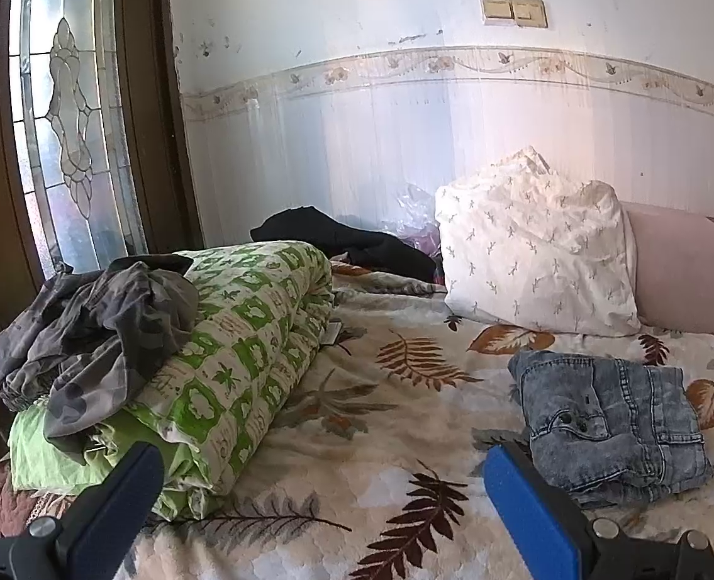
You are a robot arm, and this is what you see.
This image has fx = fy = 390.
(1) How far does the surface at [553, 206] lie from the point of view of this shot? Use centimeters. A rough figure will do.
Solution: It's roughly 68 centimeters from the lens.
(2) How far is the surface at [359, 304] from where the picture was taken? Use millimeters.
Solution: Roughly 717 millimeters.
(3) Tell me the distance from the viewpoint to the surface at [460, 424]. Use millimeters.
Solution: Looks like 418 millimeters.
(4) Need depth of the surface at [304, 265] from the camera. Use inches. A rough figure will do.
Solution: That's 21 inches.
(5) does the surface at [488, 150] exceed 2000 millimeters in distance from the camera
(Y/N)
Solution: N.
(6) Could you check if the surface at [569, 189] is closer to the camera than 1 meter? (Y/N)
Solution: Y.
